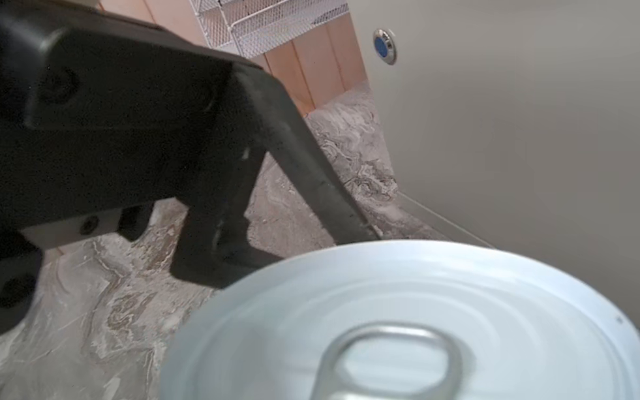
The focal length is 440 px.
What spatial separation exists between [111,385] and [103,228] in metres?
0.328

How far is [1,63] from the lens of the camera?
0.095 m

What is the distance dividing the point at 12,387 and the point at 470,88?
1.557 ft

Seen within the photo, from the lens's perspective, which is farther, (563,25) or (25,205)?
(563,25)

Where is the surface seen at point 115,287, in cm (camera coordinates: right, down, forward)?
(-21.4, 8.8, 53.4)

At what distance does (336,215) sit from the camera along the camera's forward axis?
0.120 meters

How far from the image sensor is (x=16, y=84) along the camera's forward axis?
9.5cm

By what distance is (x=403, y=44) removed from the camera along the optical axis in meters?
0.315

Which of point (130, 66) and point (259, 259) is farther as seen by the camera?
point (259, 259)

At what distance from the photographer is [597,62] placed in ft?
0.611

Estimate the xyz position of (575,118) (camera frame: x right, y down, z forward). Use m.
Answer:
(0.137, -0.041, 0.213)

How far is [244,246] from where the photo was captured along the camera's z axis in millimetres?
153

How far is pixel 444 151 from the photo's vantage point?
338 millimetres

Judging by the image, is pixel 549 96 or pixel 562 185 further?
pixel 562 185

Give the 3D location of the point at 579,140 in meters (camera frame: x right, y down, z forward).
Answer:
(0.142, -0.030, 0.218)

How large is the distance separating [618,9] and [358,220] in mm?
152

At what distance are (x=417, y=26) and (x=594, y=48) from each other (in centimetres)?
13.1

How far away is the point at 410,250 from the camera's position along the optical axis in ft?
0.327

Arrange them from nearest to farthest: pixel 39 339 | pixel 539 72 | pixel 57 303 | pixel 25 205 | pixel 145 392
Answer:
pixel 25 205, pixel 539 72, pixel 145 392, pixel 39 339, pixel 57 303

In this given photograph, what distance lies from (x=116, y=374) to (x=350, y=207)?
1.254 ft

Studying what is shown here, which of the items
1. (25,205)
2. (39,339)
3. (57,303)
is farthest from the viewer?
(57,303)

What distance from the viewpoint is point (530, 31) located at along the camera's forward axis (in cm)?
21.2
